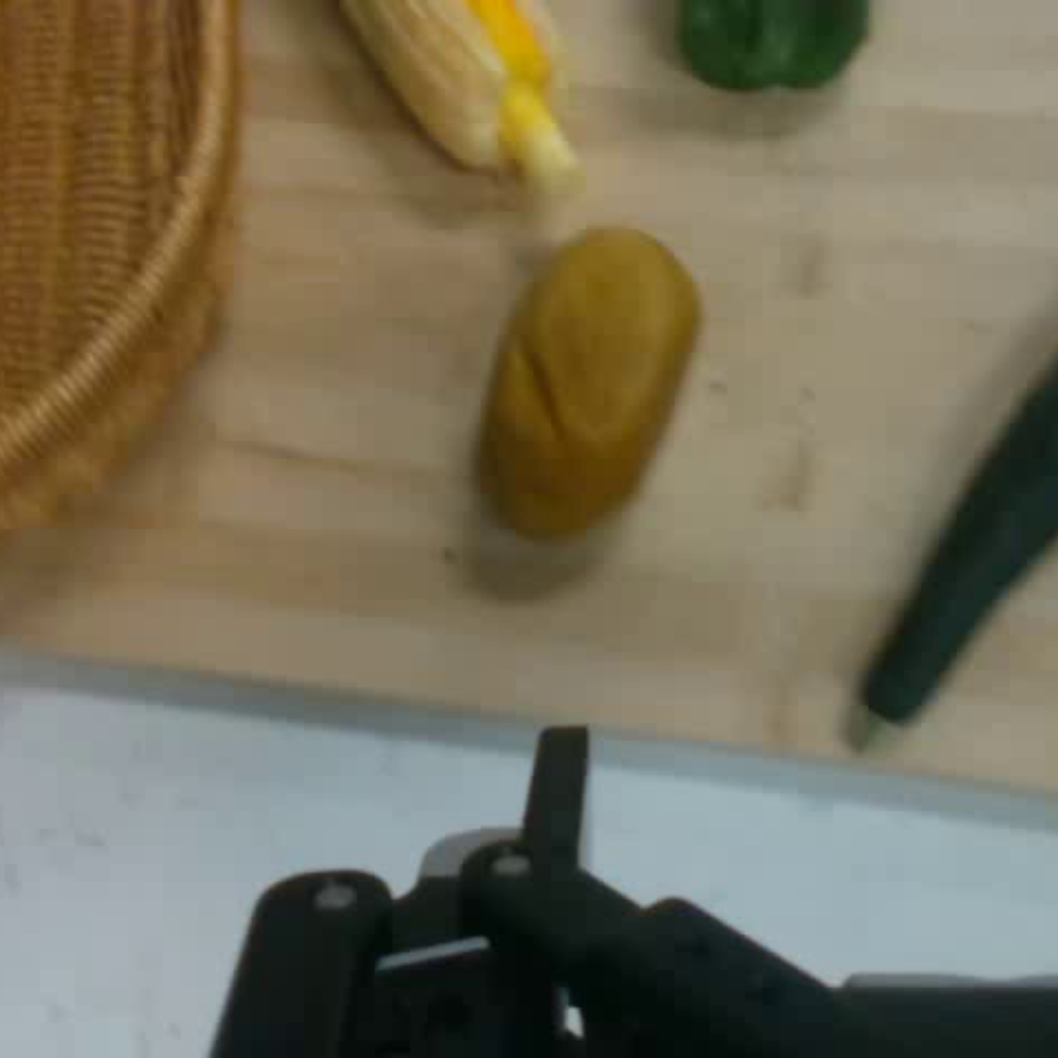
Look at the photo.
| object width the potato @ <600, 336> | 4.8 centimeters. |
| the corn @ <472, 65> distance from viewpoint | 39.6 centimeters. |
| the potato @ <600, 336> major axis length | 8.9 centimeters. |
